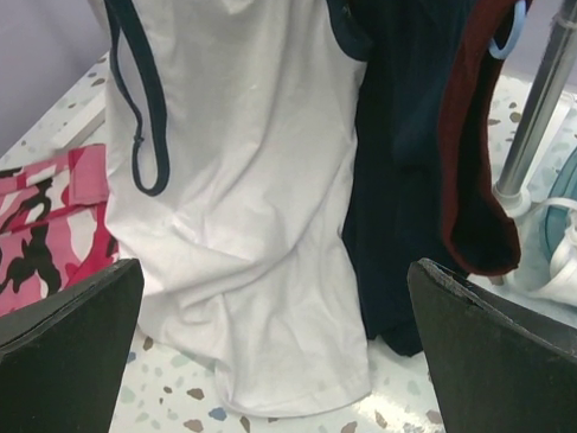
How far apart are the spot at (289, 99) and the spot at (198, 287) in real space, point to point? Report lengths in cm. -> about 23.1 cm
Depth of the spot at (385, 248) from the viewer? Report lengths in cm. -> about 47.4 cm
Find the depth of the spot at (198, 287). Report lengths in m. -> about 0.494 m
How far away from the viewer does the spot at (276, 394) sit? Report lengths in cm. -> about 47.2 cm
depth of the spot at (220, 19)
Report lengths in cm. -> about 42.7 cm
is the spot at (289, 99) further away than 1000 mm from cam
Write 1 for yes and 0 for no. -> 0
